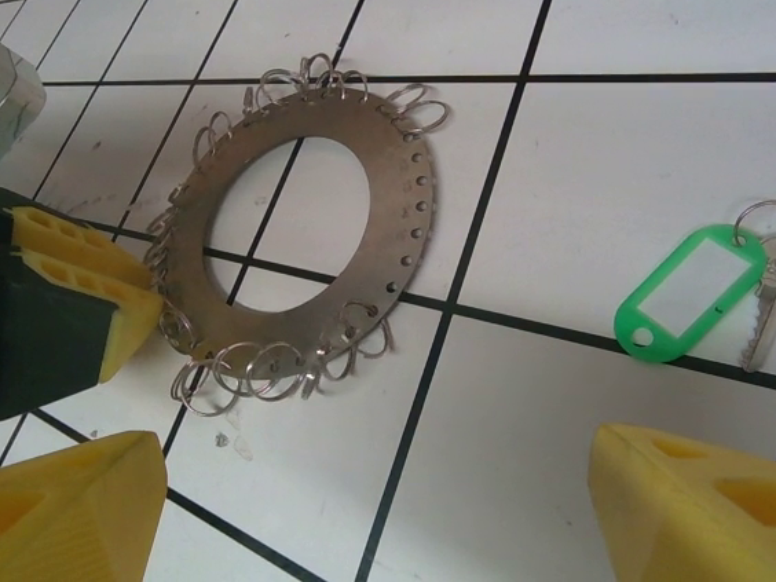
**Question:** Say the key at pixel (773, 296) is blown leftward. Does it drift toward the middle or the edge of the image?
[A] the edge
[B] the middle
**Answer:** [B] the middle

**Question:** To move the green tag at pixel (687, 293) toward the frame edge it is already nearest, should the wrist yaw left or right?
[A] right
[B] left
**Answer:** [B] left

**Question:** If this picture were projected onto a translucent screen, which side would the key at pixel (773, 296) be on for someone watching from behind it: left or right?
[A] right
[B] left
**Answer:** [B] left

